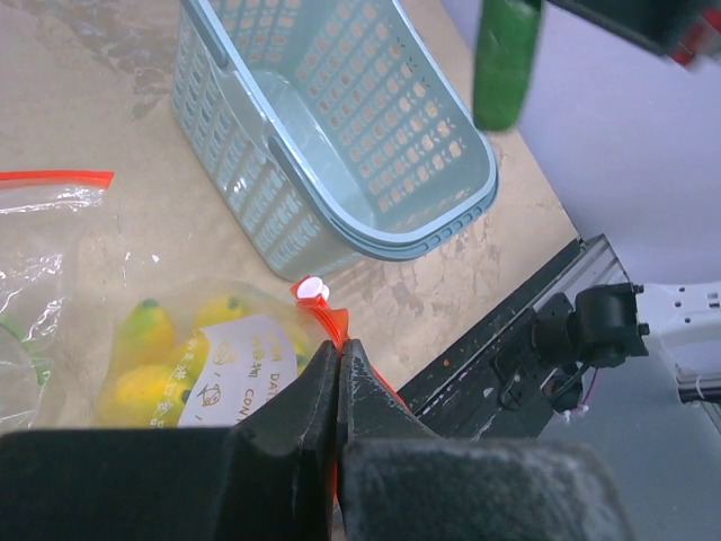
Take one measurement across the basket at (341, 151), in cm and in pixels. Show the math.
Physical size ≈ 22.8 cm
Edges: (215, 185), (424, 48)
Apparent size = √((424 - 215)² + (185 - 48)²) = 250 px
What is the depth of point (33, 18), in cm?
39.1
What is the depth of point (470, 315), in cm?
55.9
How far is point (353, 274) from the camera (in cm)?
48.5
